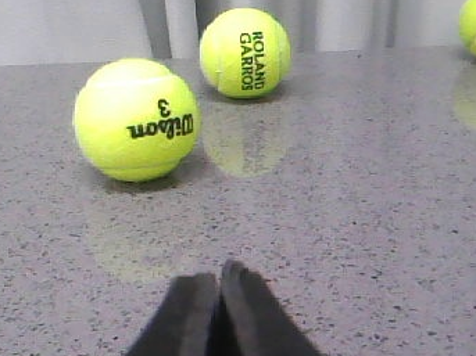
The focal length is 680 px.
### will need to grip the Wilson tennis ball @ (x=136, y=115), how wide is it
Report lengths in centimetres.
~6.7 centimetres

